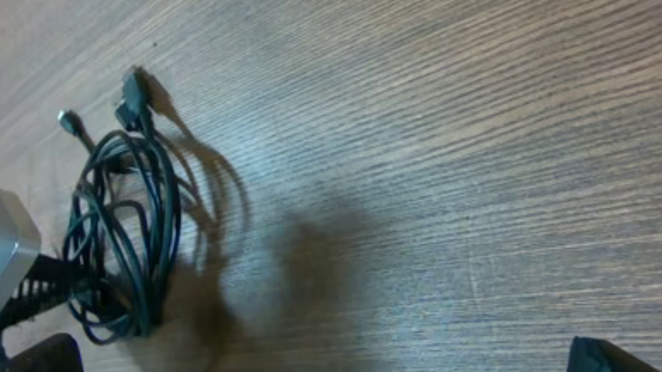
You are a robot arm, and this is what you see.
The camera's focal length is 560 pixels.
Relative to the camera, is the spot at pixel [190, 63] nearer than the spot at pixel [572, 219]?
Nope

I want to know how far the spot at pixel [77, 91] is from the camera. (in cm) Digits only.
37.9

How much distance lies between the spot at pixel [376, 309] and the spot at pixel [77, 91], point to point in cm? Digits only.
27.6

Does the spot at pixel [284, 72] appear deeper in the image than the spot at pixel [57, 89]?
Nope

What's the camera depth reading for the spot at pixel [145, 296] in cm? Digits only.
29.3

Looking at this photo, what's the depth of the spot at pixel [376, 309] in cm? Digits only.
21.8

